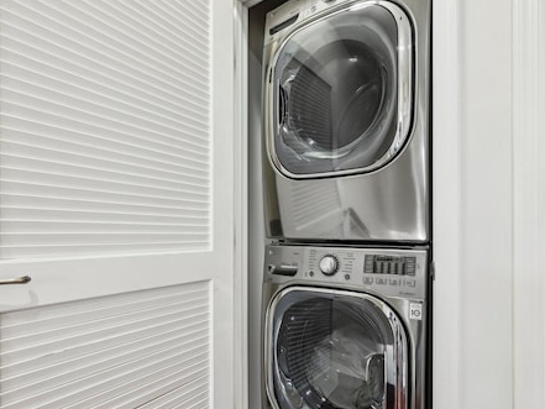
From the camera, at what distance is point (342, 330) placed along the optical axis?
1.15 metres

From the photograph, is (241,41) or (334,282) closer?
(334,282)

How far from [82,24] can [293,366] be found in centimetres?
123

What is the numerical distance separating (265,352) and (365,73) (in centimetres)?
109

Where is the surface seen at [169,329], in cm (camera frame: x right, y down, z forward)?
(-32, 40, 108)

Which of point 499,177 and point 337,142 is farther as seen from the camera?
point 337,142

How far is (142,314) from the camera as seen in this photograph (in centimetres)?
101

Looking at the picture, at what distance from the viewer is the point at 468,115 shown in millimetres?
923

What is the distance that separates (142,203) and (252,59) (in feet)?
2.98

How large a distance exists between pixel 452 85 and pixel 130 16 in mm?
932

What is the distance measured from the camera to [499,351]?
86 cm

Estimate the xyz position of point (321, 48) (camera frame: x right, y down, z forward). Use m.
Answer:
(0.19, -0.56, 1.25)

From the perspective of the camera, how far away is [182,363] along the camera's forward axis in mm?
1101

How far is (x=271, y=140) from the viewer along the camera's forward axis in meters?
1.34

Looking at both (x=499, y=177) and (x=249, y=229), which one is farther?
(x=249, y=229)

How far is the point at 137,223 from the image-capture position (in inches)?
40.4

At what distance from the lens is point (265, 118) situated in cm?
137

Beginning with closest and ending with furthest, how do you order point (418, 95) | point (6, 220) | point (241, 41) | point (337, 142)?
1. point (6, 220)
2. point (418, 95)
3. point (337, 142)
4. point (241, 41)

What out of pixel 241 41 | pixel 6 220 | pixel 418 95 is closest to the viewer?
pixel 6 220

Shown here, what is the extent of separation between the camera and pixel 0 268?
0.77 meters

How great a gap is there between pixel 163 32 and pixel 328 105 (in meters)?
0.58

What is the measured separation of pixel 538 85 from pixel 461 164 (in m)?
0.28

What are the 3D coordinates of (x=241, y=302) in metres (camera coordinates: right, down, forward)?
(-0.12, 0.40, 1.35)
